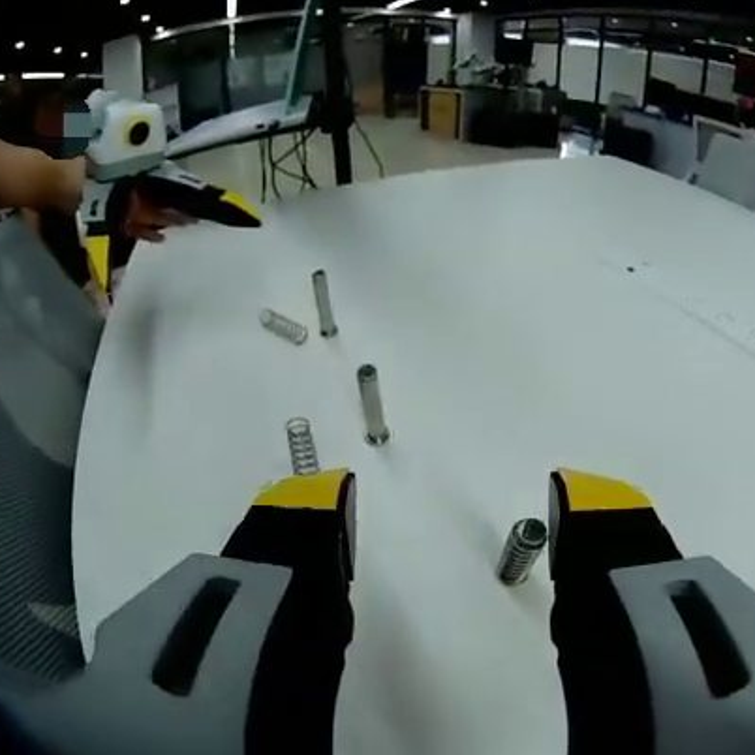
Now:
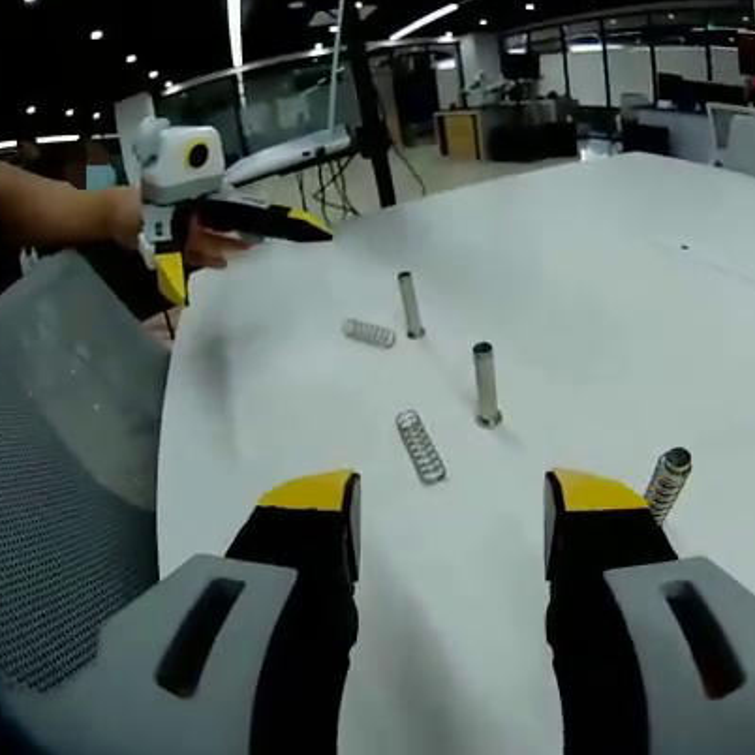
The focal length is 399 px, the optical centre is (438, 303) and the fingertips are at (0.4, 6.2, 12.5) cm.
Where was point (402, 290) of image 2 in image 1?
[316, 288]
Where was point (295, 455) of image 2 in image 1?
[202, 445]
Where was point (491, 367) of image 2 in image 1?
[375, 390]
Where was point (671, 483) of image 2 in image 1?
[522, 555]
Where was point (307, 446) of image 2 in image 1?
[212, 436]
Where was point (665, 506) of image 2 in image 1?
[522, 569]
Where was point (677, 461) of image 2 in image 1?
[529, 534]
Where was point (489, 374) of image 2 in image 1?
[373, 397]
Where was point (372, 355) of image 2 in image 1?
[284, 350]
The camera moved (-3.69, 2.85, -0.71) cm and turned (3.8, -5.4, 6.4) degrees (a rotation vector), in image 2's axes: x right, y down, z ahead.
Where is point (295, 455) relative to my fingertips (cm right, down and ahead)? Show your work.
In image 1: (202, 445)
Lens distortion: too large to triangulate
Estimated depth ≈ 23.6 cm
Right of the camera ≈ -9.4 cm
Down from the camera ≈ 10.0 cm
From the fingertips = (right, down, depth) - fingertips = (-9.4, 10.0, 23.6) - (0.4, 6.2, 12.5) = (-9.8, 3.8, 11.1) cm
Between the fingers? no
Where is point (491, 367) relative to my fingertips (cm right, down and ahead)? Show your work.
In image 1: (375, 390)
Lens distortion: small
Without the rotation = (375, 390) rotated by (-3.8, 5.4, -6.4) degrees = (424, 422)
Parallax in x = 424 - 491 = -67 px
Pixels from centre = 424 - 438 = -14 px
Depth = (focal length × move right - pixels from centre × move ahead) / parallax = (399 × (-3.69) - (-14) × (-0.71)) / (-67) = (-1472.31 - 9.94) / (-67) = -1482.25 / (-67) = 22.1 cm
Right of the camera = (x - centre x) × depth / focal length = (491 - 438) × 22.1 / 399 = 2.9 cm
Down from the camera = (y - centre y) × depth / focal length = (367 - 303) × 22.1 / 399 = 3.5 cm
From the fingertips = (right, down, depth) - fingertips = (2.9, 3.5, 22.1) - (0.4, 6.2, 12.5) = (2.5, -2.7, 9.6) cm
Between the fingers? no
